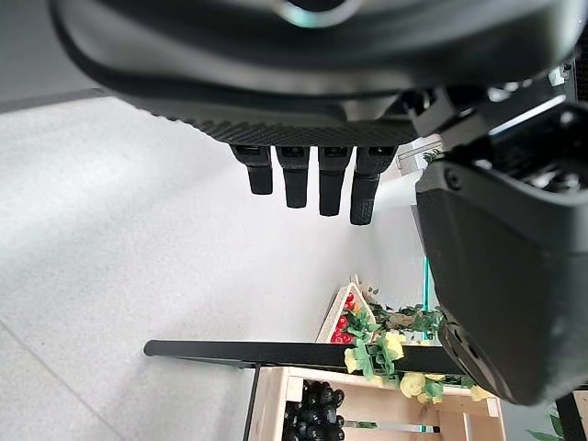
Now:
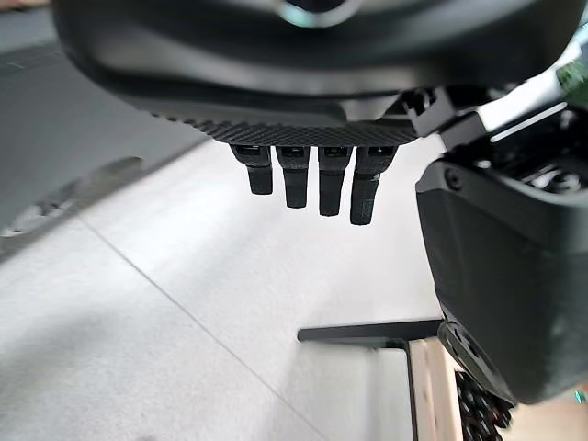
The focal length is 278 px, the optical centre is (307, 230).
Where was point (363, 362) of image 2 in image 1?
[223, 382]
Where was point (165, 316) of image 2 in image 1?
out of view
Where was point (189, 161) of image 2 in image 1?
[46, 114]
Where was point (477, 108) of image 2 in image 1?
on the gripper
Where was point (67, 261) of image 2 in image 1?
out of view
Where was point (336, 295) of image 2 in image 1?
[209, 306]
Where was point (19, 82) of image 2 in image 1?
out of view
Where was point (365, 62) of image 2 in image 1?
on the gripper
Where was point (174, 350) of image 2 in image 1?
out of view
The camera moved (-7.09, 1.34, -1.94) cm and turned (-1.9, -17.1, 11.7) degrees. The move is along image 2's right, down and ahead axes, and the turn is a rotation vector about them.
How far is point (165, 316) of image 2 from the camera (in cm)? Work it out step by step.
Same point in image 1: out of view, so can't triangulate
Depth ≈ 49.7 cm
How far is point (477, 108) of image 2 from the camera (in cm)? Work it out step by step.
Same point in image 1: it moves with the camera, so can't triangulate
Depth ≈ 5.3 cm
